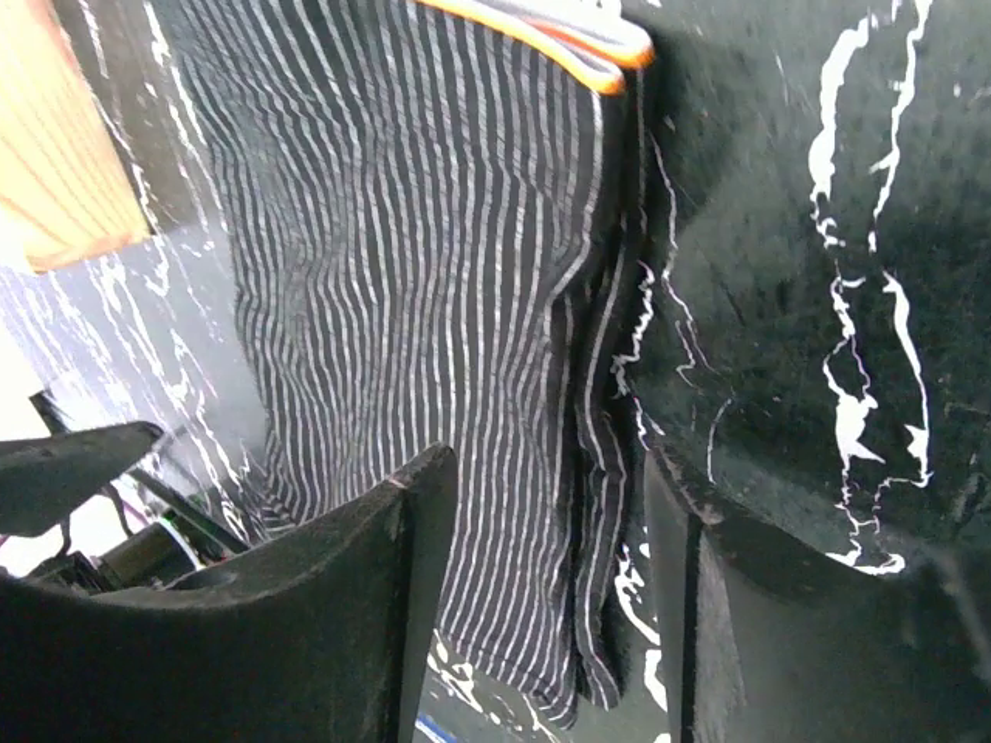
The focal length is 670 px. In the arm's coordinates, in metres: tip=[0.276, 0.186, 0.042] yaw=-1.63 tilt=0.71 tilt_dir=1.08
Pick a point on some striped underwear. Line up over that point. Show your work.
Striped underwear: pixel (423, 127)
Where the gripper would land: (606, 408)
Error right in the image ≈ -0.058 m
Error up in the image ≈ 0.057 m
Image right, in the arm's axes = (cos(yaw), sin(yaw)) = (cos(-1.63), sin(-1.63)) = (-0.059, -0.998)
Image up, in the arm's axes = (-sin(yaw), cos(yaw)) = (0.998, -0.059)
Move = error right * image right + error up * image up = -0.058 * (-0.059, -0.998) + 0.057 * (0.998, -0.059) = (0.060, 0.055) m
Target = tip + move = (0.276, 0.186) + (0.060, 0.055) = (0.336, 0.241) m
Distance to move = sqrt(0.060^2 + 0.055^2) = 0.081 m
Lined up already (within 0.02 m)? 0.081 >= 0.02, so no
